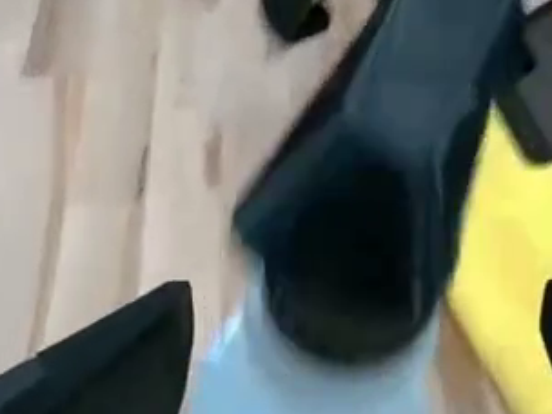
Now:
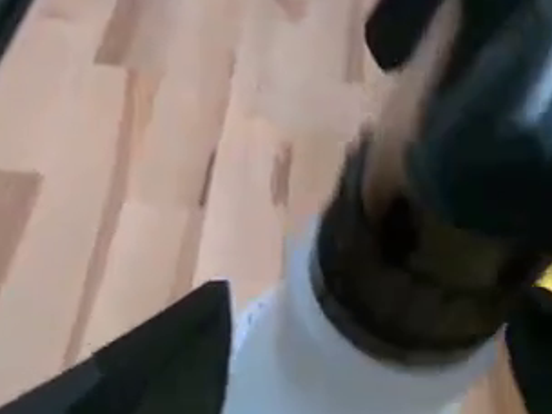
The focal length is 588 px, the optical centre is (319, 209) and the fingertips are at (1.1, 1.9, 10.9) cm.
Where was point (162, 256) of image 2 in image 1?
[109, 252]
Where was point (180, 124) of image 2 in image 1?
[111, 124]
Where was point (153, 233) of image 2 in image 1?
[98, 231]
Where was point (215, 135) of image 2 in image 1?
[146, 130]
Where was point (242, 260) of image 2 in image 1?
[185, 244]
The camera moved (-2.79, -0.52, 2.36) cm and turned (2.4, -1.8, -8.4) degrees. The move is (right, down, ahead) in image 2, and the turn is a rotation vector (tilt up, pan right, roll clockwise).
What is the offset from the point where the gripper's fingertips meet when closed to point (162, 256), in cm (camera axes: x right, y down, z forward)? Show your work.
Same point in image 1: (109, 252)
Lens distortion: small
With the camera's turn undone = (109, 252) rotated by (-2.4, 1.8, 8.4) degrees = (123, 247)
Shift in x = 123 - 162 = -39 px
Pixels from centre = 123 - 319 = -196 px
Depth = (focal length * move right - pixels from centre * move ahead) / shift = (588 * (-2.79) - (-196) * 2.36) / (-39) = (-1640.52 - (-462.56)) / (-39) = -1177.96 / (-39) = 30.2 cm
Right of the camera = (x - centre x) * depth / focal length = (162 - 319) * 30.2 / 588 = -8.1 cm
Down from the camera = (y - centre y) * depth / focal length = (256 - 209) * 30.2 / 588 = 2.4 cm
From the fingertips = (right, down, depth) - fingertips = (-8.1, 2.4, 30.2) - (1.1, 1.9, 10.9) = (-9.2, 0.5, 19.3) cm
Between the fingers? no
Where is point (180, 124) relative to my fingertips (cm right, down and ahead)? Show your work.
Same point in image 1: (111, 124)
Lens distortion: small
With the camera's turn undone = (111, 124) rotated by (-2.4, 1.8, 8.4) degrees = (145, 122)
Shift in x = 145 - 180 = -35 px
Pixels from centre = 145 - 319 = -174 px
Depth = (focal length * move right - pixels from centre * move ahead) / shift = (588 * (-2.79) - (-174) * 2.36) / (-35) = (-1640.52 - (-410.64)) / (-35) = -1229.88 / (-35) = 35.1 cm
Right of the camera = (x - centre x) * depth / focal length = (180 - 319) * 35.1 / 588 = -8.3 cm
Down from the camera = (y - centre y) * depth / focal length = (124 - 209) * 35.1 / 588 = -5.1 cm
From the fingertips = (right, down, depth) - fingertips = (-8.3, -5.1, 35.1) - (1.1, 1.9, 10.9) = (-9.4, -7.0, 24.2) cm
Between the fingers? no
